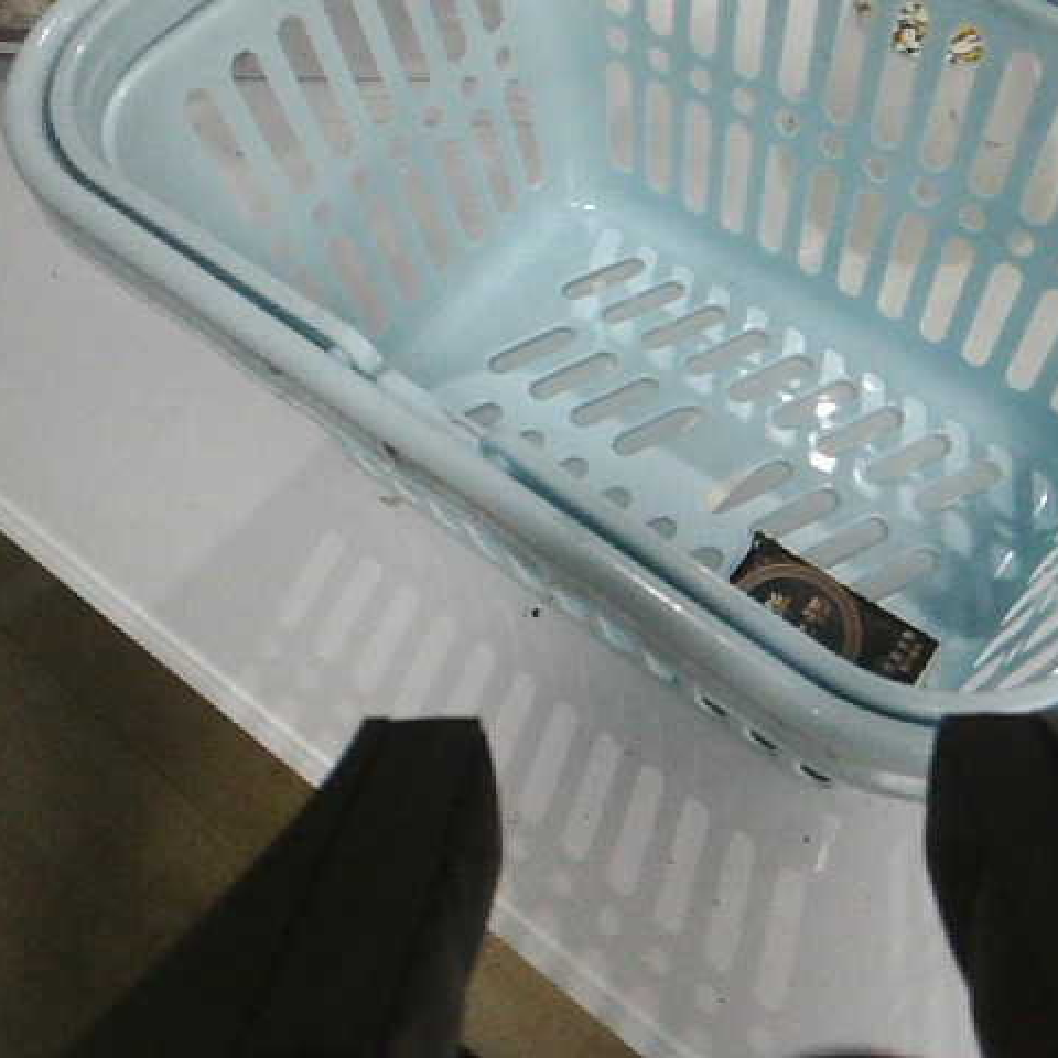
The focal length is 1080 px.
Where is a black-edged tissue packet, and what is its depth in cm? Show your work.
Position in the image: (790, 585)
Edges: (743, 559), (924, 669)
Span in the image = √((924 - 743)² + (669 - 559)²) = 212 px
Physical span ≈ 7.1 cm
Depth = focal length × physical span / span in the image = 1080 × 7.1 / 212 = 36.2 cm
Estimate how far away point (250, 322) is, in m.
0.24
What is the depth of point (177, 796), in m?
1.18
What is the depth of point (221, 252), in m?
0.25
